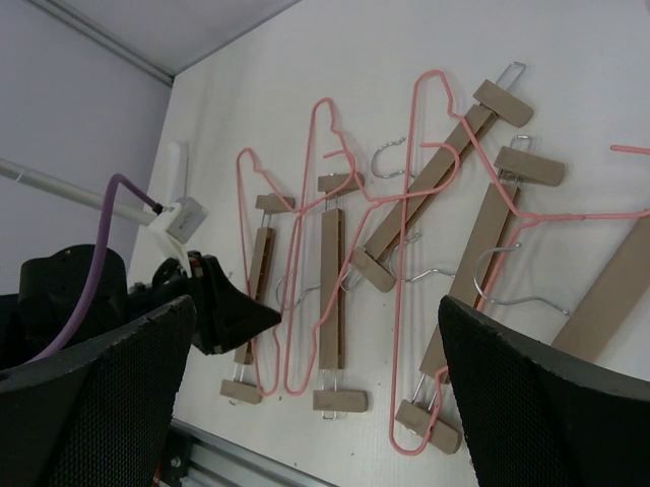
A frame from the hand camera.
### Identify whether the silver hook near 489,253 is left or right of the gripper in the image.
Right.

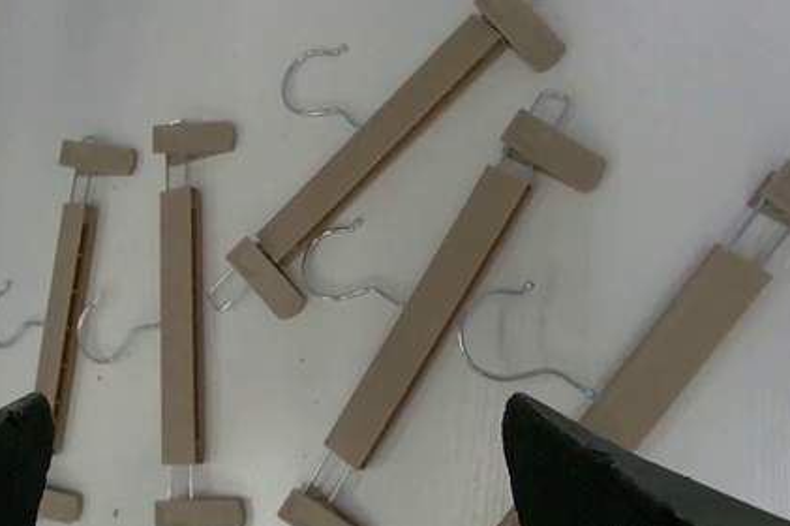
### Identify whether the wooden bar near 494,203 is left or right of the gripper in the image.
Right.

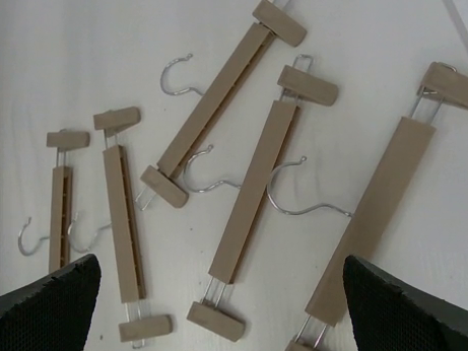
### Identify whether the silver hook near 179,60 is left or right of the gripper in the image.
Left.

